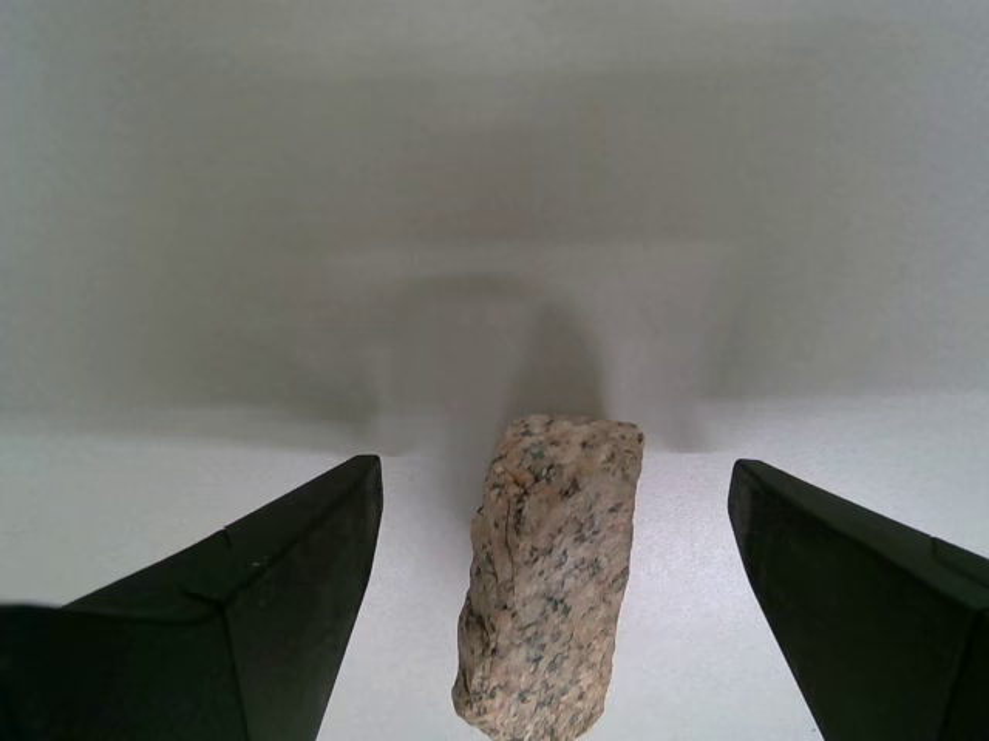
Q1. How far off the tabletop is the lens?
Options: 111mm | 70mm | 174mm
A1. 111mm

